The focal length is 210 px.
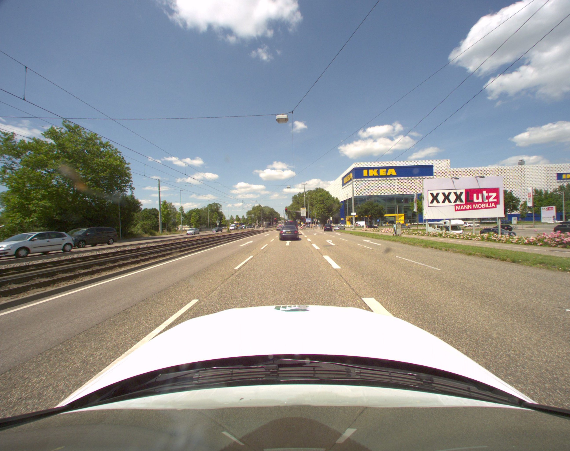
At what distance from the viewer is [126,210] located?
3532cm

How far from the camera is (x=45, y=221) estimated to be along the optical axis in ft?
87.6

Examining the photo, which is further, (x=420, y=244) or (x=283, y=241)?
(x=283, y=241)

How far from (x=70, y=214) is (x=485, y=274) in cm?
3988

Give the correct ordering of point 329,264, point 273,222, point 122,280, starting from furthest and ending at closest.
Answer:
point 273,222
point 329,264
point 122,280

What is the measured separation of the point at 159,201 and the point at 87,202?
21.9 m

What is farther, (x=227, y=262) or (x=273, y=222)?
(x=273, y=222)

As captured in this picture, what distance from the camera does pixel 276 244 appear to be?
16251mm

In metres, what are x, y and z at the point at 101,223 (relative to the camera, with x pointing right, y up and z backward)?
(-26.34, 0.14, -29.97)

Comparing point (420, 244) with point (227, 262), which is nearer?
point (227, 262)

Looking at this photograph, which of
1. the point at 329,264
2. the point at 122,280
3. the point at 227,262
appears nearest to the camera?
the point at 122,280

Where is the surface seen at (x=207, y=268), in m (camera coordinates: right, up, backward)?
(-2.93, -1.56, -7.67)

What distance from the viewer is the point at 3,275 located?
292 inches

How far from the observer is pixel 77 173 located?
2529 cm

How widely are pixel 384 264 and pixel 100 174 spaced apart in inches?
1405

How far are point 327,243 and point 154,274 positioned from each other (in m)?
12.6

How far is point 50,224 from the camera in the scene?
2688cm

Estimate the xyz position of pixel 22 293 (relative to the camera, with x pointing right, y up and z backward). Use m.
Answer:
(-6.67, -1.72, -5.34)

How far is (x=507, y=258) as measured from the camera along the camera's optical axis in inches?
326

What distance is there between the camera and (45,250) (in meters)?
13.2

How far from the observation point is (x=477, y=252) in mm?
9697

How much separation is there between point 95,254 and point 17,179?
18591 millimetres

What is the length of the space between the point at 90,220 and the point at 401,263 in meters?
37.0
